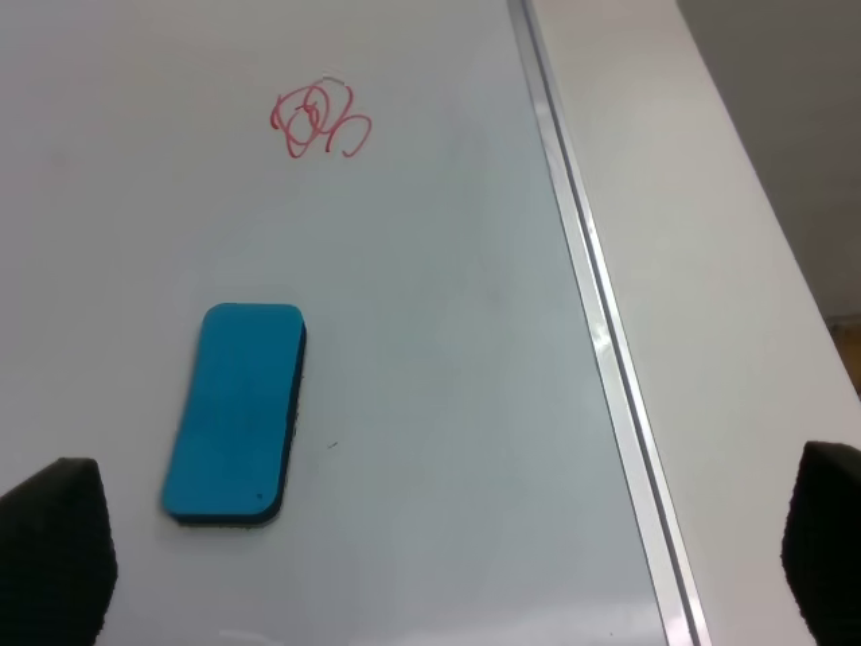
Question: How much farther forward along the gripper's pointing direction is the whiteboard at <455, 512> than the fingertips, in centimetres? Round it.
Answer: 23 cm

